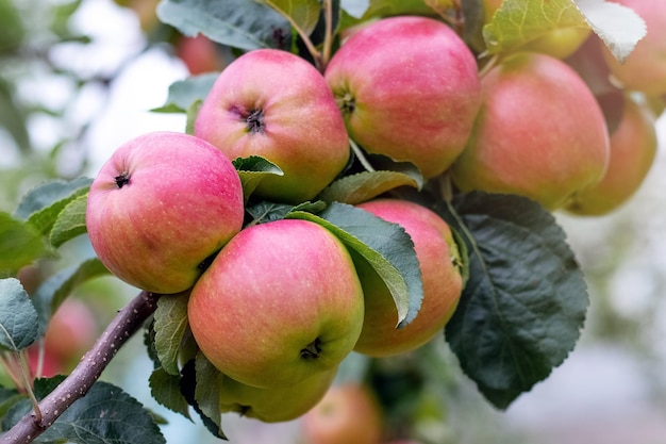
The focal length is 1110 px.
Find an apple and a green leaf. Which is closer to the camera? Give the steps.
Apple: pixel (277, 305), depth: about 40.6 cm
Green leaf: pixel (514, 295), depth: about 50.4 cm
Depths: 40.6 < 50.4
Closer: apple
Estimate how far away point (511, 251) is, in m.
0.51
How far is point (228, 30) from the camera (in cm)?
53.4
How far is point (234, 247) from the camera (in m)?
0.42
